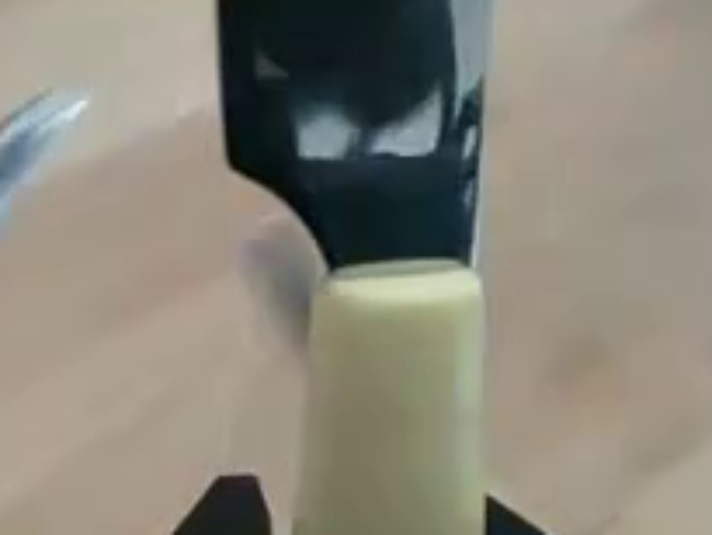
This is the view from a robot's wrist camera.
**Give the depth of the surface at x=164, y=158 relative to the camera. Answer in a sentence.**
It's 32.9 cm away.

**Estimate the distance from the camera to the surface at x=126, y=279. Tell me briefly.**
Estimated at 31.6 cm.

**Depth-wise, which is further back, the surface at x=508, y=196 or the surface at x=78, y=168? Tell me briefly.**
The surface at x=508, y=196.

